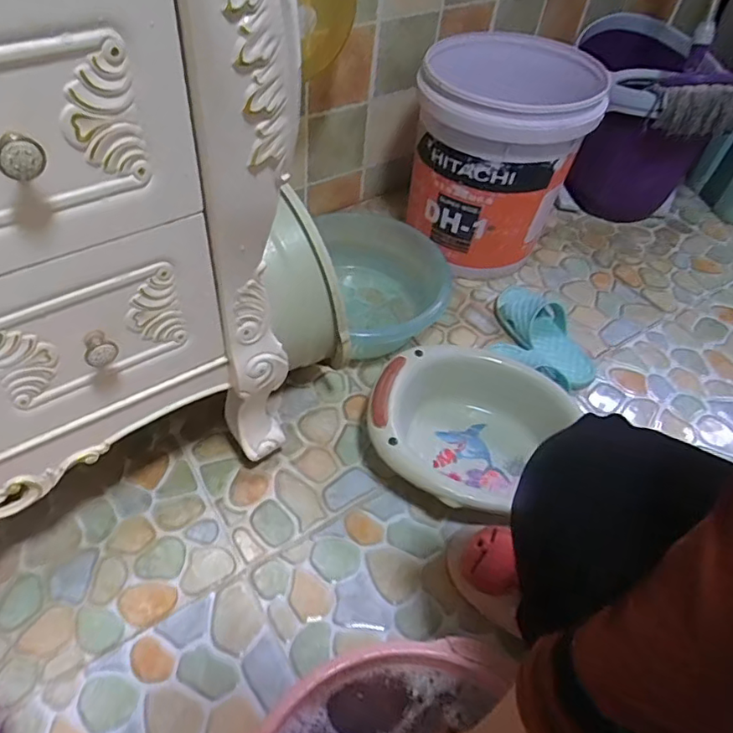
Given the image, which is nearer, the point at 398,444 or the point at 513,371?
the point at 398,444

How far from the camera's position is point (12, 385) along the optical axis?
0.467 meters

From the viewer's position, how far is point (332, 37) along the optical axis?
86.3 cm

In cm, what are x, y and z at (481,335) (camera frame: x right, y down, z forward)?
(21.2, -6.2, 104.1)

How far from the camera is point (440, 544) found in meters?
0.771

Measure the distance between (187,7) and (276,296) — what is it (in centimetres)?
44.0

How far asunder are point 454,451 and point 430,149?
1.762ft

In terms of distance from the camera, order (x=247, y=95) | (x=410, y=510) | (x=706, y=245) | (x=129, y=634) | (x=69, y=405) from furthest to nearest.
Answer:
(x=706, y=245)
(x=410, y=510)
(x=129, y=634)
(x=69, y=405)
(x=247, y=95)

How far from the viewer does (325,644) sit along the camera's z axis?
685 mm

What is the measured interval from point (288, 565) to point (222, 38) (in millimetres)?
621

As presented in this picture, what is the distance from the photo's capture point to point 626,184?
1283mm

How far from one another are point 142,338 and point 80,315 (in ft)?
0.237

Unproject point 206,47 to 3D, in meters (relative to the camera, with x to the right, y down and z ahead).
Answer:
(-0.107, -0.215, 0.337)

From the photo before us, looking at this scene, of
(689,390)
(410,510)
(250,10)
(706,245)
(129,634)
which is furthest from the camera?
(706,245)

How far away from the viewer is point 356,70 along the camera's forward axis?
1.026 meters

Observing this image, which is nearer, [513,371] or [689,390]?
[513,371]

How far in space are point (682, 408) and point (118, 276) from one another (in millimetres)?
935

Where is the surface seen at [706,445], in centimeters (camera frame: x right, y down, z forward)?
(55.6, 12.4, 96.9)

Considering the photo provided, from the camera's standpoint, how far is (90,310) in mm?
462

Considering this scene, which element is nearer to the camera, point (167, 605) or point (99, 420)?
point (99, 420)

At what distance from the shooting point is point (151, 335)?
0.526 m

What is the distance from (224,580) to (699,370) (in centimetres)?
89.1

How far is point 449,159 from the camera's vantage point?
3.127 ft
